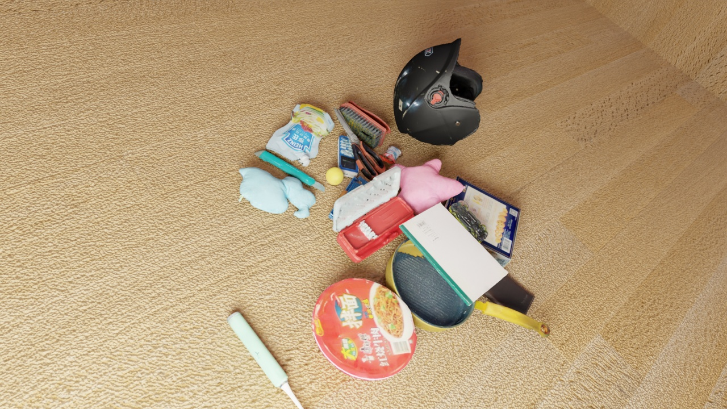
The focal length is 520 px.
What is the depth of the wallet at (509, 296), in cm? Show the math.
Edge pixels: (493, 285), (526, 314)
Physical size across the view ≈ 9.5 cm
Size in the image = sqrt((526 - 493)^2 + (314 - 285)^2) = 44 px
Depth = focal length * physical size / size in the image = 520 * 9.5 / 44 = 112.3 cm
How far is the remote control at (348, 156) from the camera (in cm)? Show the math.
Edge pixels: (339, 135), (350, 177)
Physical size across the view ≈ 10.4 cm
Size in the image = sqrt((350 - 339)^2 + (177 - 135)^2) = 43 px
Depth = focal length * physical size / size in the image = 520 * 10.4 / 43 = 125.8 cm
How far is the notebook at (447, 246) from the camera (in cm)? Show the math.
Edge pixels: (417, 215), (488, 290)
Physical size across the view ≈ 21.3 cm
Size in the image = sqrt((488 - 417)^2 + (290 - 215)^2) = 103 px
Depth = focal length * physical size / size in the image = 520 * 21.3 / 103 = 107.5 cm
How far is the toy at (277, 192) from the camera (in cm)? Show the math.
Edge pixels: (240, 184), (314, 203)
Physical size across the view ≈ 16.0 cm
Size in the image = sqrt((314 - 240)^2 + (203 - 184)^2) = 76 px
Depth = focal length * physical size / size in the image = 520 * 16.0 / 76 = 109.5 cm
